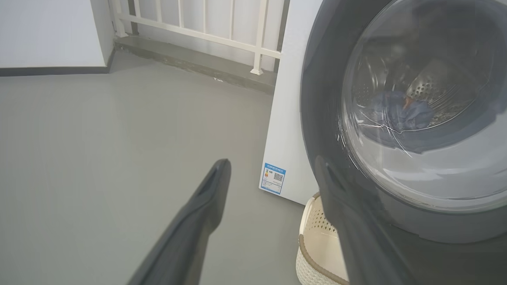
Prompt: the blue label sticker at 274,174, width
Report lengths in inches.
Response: About 2.5 inches.

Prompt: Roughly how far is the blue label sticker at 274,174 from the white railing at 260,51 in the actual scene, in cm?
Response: It's about 78.9 centimeters.

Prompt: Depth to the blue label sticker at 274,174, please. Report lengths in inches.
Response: I'd estimate 24.2 inches.

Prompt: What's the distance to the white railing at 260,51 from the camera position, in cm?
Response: Looks like 117.9 centimeters.

